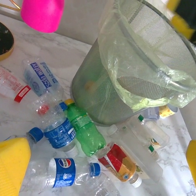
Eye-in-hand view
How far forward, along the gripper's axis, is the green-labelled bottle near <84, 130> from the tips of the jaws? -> about 235 mm
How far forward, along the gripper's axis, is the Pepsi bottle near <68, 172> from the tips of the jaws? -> about 136 mm
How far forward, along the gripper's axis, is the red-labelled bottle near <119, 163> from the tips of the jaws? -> about 200 mm
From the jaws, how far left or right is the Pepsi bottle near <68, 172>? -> 81 mm left
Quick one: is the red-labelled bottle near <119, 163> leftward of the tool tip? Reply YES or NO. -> NO
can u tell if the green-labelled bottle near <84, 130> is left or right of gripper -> left
